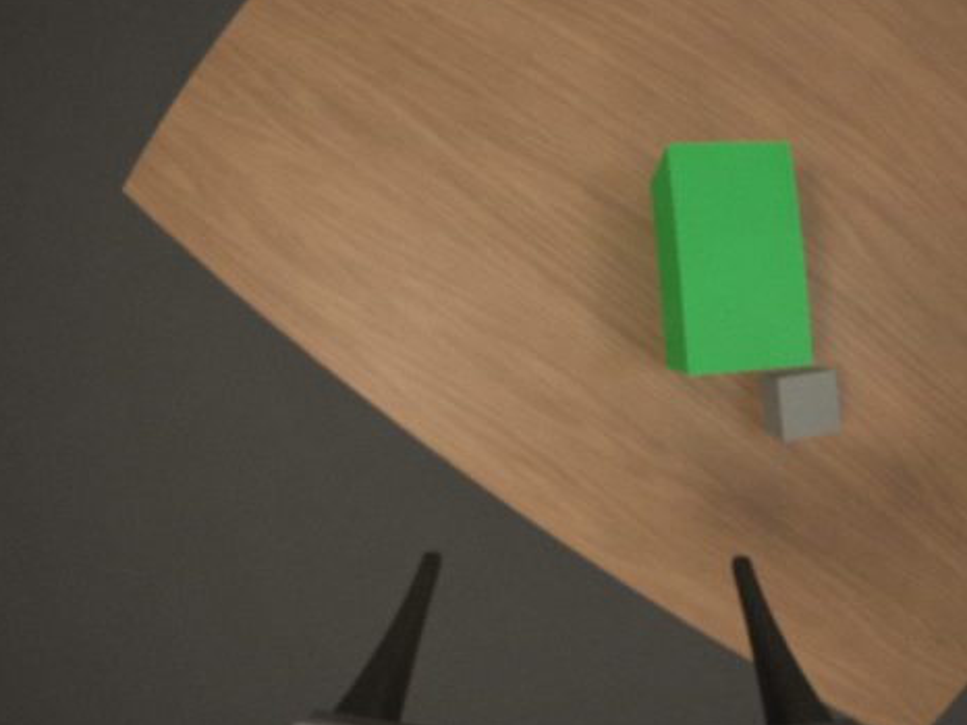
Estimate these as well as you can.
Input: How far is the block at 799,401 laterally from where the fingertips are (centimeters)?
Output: For the block at 799,401: 10.8 cm to the right.
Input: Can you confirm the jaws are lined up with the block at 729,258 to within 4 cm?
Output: No.
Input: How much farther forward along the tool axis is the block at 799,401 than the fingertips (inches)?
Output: The block at 799,401 is 5.7 in ahead.
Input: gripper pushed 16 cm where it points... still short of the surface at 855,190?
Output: Yes.
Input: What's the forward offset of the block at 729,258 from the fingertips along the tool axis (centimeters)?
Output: 13.2 cm ahead.
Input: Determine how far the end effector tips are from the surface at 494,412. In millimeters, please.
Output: approx 182 mm
